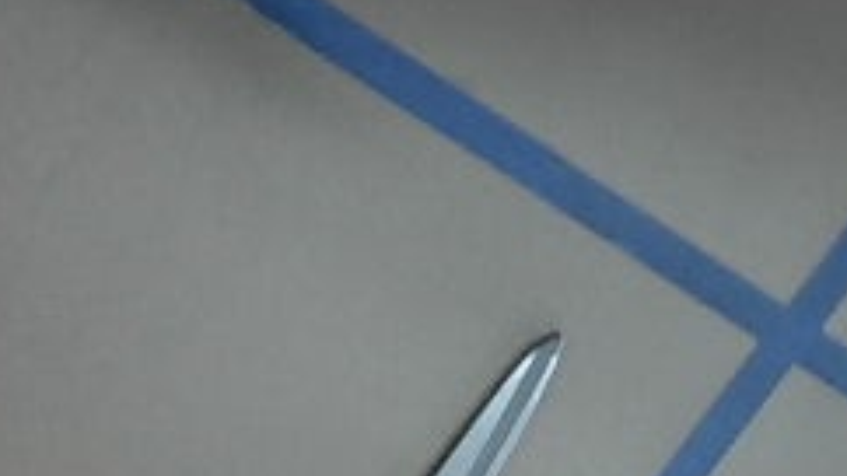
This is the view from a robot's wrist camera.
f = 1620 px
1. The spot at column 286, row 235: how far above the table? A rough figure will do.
0 millimeters
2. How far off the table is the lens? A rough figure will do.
340 millimeters
